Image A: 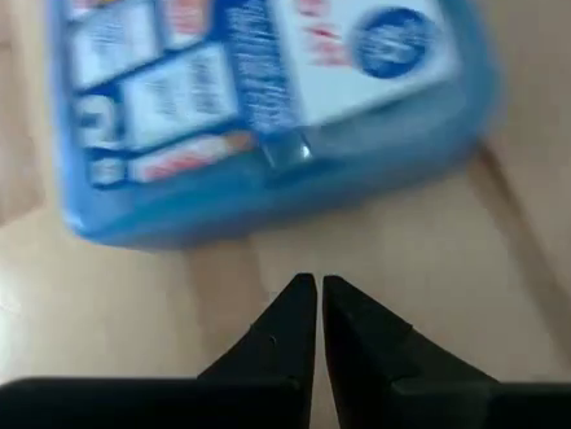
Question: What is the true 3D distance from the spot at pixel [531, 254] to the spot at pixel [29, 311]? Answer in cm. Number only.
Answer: 19.8

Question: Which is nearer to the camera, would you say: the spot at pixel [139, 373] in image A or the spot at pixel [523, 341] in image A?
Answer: spot at pixel [523, 341] in image A

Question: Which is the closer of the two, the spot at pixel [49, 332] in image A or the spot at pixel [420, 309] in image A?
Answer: spot at pixel [420, 309] in image A

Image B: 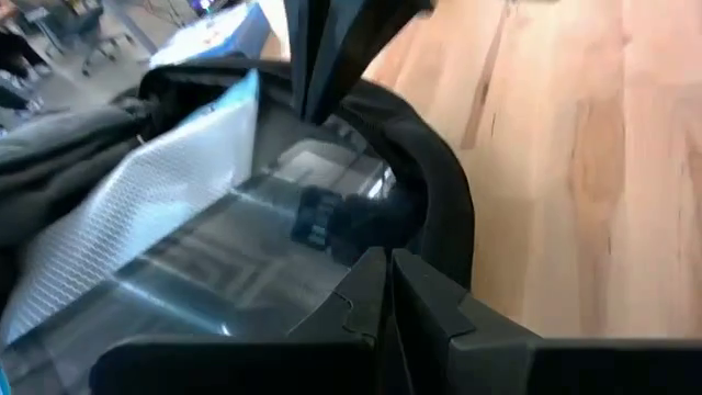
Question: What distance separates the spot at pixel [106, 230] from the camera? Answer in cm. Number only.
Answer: 23.8

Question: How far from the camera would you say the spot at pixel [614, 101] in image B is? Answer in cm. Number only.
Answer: 24.4

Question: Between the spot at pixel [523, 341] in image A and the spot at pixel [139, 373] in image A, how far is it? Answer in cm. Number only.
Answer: 13.4

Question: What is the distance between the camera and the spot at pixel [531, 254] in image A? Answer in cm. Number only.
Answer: 13.0

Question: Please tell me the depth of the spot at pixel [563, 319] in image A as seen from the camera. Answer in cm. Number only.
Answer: 12.3

